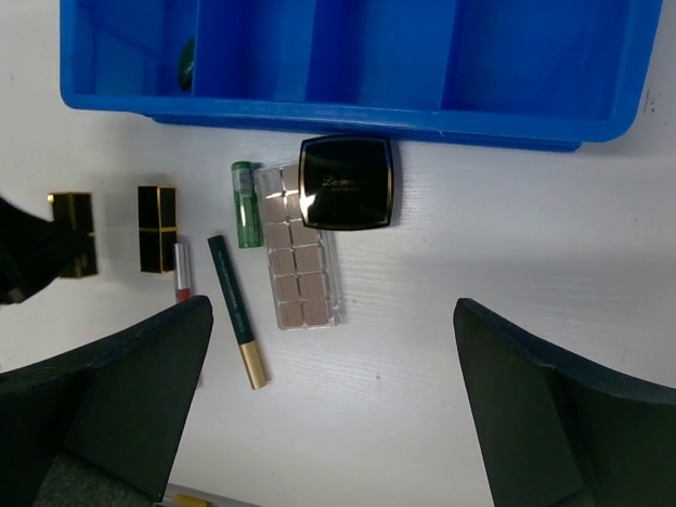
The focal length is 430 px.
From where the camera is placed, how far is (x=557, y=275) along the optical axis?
0.281m

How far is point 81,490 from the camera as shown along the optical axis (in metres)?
0.081

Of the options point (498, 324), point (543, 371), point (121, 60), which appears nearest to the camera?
point (543, 371)

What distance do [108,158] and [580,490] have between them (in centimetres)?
42.5

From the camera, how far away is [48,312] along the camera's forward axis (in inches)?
17.14

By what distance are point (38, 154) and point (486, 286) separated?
432mm

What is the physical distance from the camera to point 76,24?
28.5 cm

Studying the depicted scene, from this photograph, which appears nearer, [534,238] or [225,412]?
[534,238]

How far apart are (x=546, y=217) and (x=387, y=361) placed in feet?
0.506

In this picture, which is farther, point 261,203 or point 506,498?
point 261,203

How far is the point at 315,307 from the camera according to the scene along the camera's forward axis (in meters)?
0.328

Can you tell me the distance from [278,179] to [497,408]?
255 mm

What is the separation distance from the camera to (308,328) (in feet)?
1.124

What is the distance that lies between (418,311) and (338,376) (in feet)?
0.280

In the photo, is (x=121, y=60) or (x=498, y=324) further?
(x=121, y=60)

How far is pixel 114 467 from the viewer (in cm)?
9.1

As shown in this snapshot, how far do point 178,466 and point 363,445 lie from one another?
190 millimetres

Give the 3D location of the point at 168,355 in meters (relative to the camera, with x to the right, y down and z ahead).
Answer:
(-0.046, 0.028, 0.117)

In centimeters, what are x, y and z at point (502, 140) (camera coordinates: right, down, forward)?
(10.6, -7.3, 27.2)

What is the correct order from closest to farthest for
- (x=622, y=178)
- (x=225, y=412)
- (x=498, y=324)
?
(x=498, y=324)
(x=622, y=178)
(x=225, y=412)

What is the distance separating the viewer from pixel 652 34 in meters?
0.182

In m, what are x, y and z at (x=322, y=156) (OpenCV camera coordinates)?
(-0.011, -0.067, 0.296)

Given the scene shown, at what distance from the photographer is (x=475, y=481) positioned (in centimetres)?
31.4
